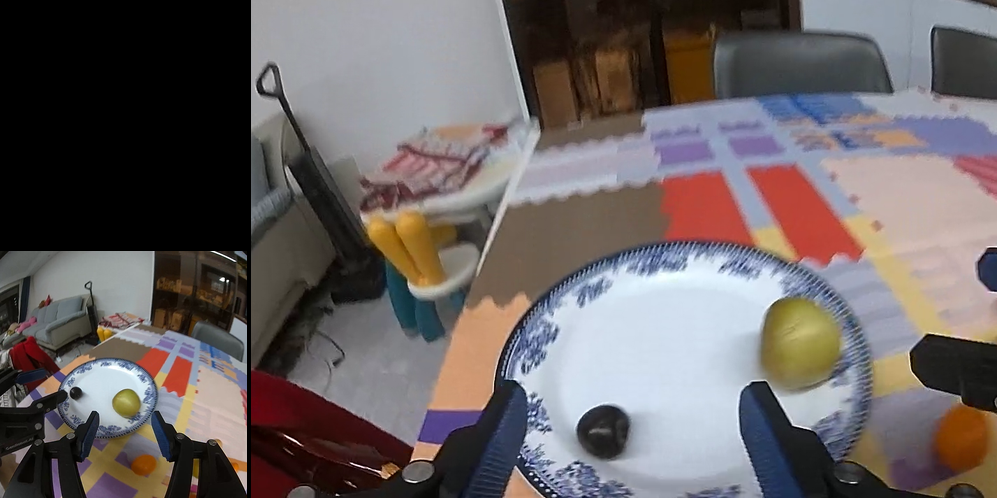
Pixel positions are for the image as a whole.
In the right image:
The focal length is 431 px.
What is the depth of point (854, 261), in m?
0.300
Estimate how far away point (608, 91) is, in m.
1.302
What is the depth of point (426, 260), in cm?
114.3
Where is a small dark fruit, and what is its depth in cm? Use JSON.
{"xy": [604, 431], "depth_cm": 19.7}
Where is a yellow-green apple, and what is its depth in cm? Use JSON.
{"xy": [801, 343], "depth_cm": 19.5}
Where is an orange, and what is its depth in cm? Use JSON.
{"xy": [963, 438], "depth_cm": 15.2}
